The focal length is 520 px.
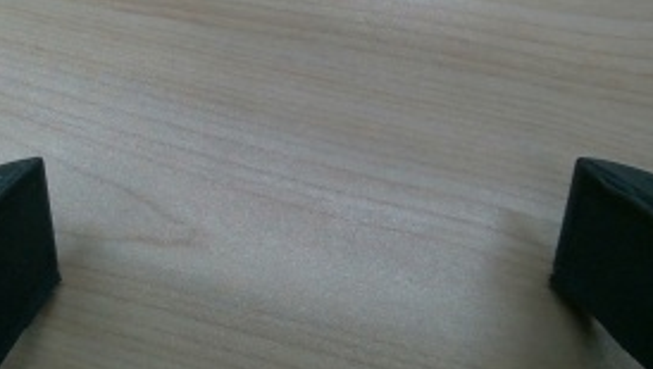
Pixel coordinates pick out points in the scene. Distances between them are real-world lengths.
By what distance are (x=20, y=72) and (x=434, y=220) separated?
96mm

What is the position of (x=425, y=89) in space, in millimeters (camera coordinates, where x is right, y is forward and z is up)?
(22, 118, 22)

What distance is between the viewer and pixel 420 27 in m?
0.125

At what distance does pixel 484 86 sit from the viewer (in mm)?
120

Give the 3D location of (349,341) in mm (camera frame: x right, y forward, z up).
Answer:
(4, 96, -28)

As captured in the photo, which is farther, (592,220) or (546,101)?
(546,101)

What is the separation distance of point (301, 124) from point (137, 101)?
0.036 metres

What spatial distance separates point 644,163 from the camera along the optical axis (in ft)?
0.384

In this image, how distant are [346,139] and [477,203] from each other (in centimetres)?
2.9

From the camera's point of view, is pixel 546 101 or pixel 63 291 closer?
pixel 63 291

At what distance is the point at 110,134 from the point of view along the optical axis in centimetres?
10.5

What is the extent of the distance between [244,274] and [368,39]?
62 millimetres

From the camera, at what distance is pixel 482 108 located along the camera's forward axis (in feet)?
0.388

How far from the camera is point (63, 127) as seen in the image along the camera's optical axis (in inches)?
4.11

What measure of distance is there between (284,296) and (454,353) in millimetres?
31

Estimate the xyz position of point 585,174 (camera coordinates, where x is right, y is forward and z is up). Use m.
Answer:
(0.038, 0.083, 0.002)

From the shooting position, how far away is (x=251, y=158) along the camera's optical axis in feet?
0.351

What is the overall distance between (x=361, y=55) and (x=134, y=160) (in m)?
0.056

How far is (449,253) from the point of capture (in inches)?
4.11

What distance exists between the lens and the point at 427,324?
0.099 meters
